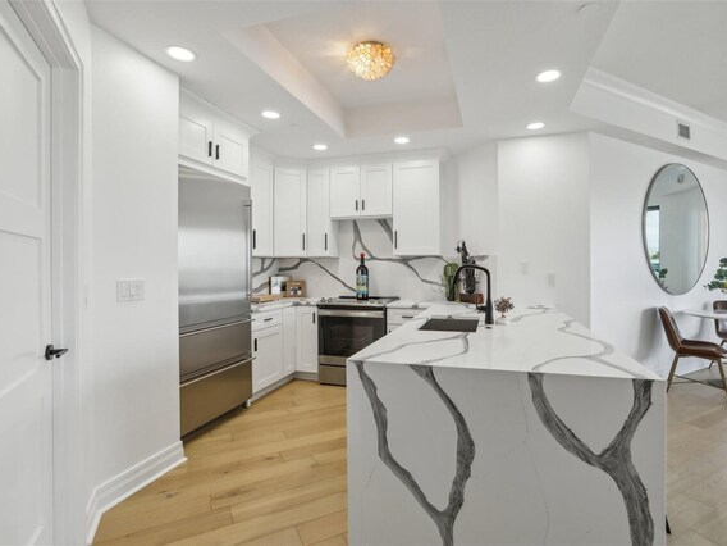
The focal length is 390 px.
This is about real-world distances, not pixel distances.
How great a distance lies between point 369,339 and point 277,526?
6.91 feet

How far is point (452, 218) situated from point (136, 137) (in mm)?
2980

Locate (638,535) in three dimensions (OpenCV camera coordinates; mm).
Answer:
(855, 813, 1157)

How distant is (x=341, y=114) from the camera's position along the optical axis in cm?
356

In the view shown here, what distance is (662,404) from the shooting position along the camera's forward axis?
1127 mm

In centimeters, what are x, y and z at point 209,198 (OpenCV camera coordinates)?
(-108, -53, 277)

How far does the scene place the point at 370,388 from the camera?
4.66 ft

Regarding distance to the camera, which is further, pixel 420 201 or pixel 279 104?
pixel 420 201

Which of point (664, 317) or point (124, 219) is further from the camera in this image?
point (664, 317)

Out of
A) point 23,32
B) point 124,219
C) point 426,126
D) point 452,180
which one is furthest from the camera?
point 452,180

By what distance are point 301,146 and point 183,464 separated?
9.43ft

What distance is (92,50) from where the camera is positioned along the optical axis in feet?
6.35

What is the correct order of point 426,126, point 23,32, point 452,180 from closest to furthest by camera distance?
point 23,32, point 426,126, point 452,180

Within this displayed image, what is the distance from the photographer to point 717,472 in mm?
2170

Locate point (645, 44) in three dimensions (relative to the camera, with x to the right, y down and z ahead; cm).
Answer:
(196, -158, 258)

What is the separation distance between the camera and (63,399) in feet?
5.41

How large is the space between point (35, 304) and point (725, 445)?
3.92 m

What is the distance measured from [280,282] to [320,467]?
94.7 inches

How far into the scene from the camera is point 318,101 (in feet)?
10.2

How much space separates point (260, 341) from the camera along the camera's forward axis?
3496mm

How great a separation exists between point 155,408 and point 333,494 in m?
1.14

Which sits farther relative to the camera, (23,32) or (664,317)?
(664,317)

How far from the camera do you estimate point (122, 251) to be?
207cm
